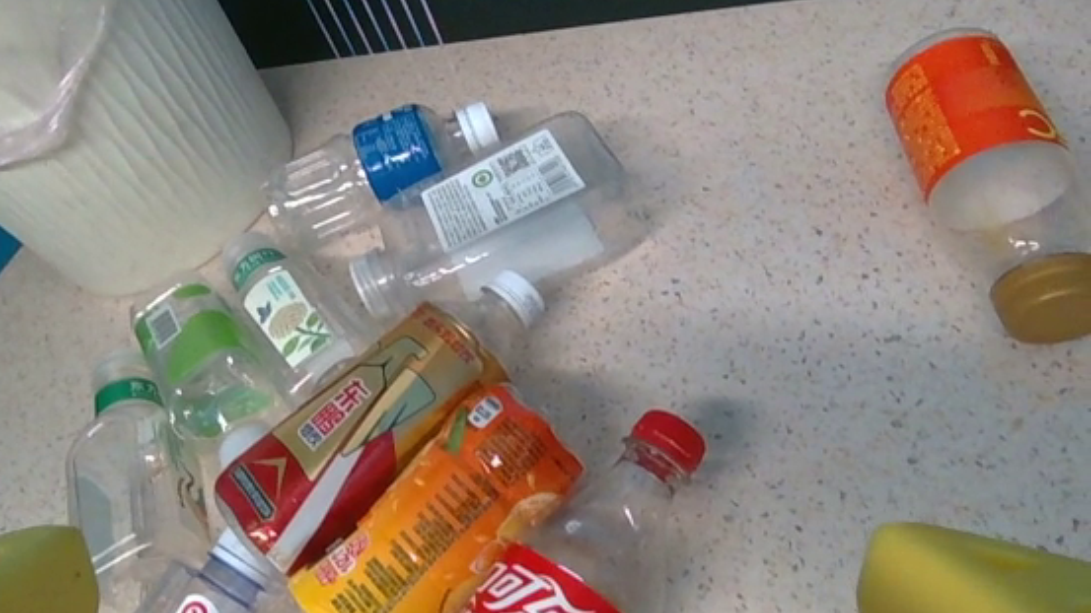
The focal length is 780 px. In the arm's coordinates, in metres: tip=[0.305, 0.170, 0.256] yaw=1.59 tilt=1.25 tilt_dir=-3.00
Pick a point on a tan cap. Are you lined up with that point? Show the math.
Tan cap: at (1044, 300)
Going straight down, the gripper lands: below the image
Offset right in the image ≈ 0.166 m
Offset up in the image ≈ 0.161 m
Image right, in the arm's axes = (cos(yaw), sin(yaw)) = (cos(1.59), sin(1.59)) = (-0.019, 1.000)
Image up, in the arm's axes = (-sin(yaw), cos(yaw)) = (-1.000, -0.019)
Move = offset right × image right + offset up × image up = 0.166 × (-0.019, 1.000) + 0.161 × (-1.000, -0.019) = (-0.164, 0.163) m
Target = tip + move = (0.305, 0.170) + (-0.164, 0.163) = (0.141, 0.333) m
Distance to move = √((-0.164)² + 0.163²) = 0.231 m
Lined up (within 0.02 m)? 0.231 ≥ 0.02, so no
